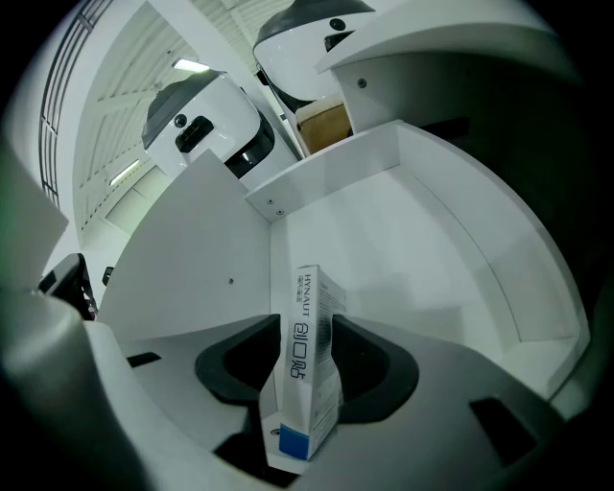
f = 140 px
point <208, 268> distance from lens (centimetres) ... 14
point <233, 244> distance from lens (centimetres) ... 18
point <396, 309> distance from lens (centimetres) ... 13
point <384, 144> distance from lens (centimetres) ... 18
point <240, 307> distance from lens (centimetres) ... 15
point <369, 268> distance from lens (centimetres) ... 16
